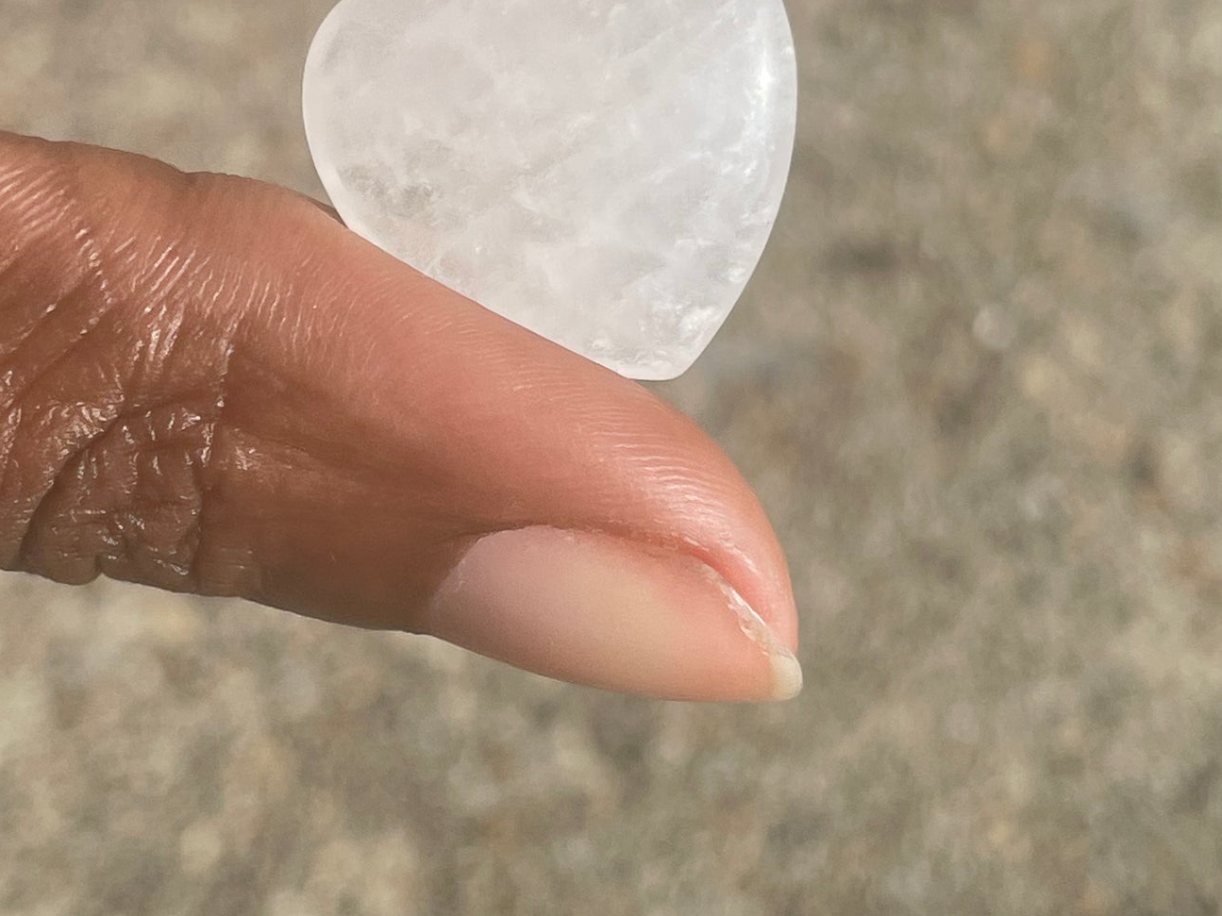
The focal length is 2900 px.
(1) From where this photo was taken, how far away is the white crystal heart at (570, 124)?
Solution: 11.8 cm.
